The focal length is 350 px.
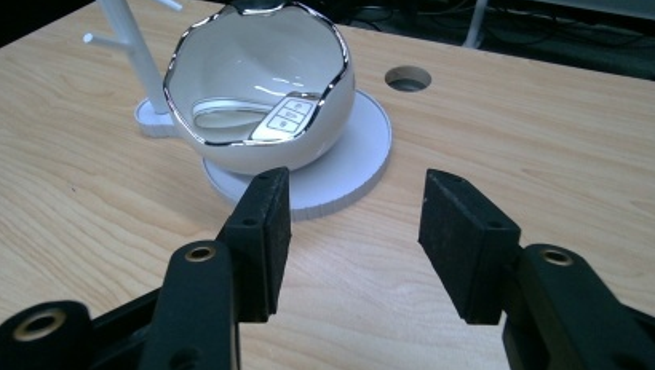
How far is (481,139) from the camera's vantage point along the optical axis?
30.8 cm

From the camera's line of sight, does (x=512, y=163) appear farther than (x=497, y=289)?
Yes

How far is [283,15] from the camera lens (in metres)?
0.247

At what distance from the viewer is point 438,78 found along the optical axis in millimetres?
370

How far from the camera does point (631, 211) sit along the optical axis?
25.2 centimetres

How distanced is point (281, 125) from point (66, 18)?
0.504 m

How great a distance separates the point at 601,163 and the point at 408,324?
0.215 metres

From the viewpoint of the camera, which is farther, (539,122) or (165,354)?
(539,122)

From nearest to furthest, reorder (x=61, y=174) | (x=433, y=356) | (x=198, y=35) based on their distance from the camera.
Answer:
1. (x=433, y=356)
2. (x=198, y=35)
3. (x=61, y=174)

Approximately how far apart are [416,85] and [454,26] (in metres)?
1.574

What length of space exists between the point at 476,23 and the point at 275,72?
143.9cm

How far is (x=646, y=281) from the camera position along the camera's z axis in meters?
0.219

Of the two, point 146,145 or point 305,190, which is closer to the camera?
point 305,190

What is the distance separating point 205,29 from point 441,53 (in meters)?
0.268

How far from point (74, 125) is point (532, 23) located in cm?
199.5

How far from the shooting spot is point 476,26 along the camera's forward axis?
1.443 m

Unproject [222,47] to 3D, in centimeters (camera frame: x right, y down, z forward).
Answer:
(-8.3, -10.9, 27.4)

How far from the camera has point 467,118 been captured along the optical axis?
0.327m

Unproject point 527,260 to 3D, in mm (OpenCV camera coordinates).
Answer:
(39, 15, 67)

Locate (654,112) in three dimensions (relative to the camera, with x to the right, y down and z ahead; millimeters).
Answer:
(300, -67, 316)

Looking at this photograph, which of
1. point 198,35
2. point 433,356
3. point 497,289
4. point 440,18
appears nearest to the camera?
point 497,289

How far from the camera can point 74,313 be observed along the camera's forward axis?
5.7 centimetres

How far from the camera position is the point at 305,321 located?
21.7 cm
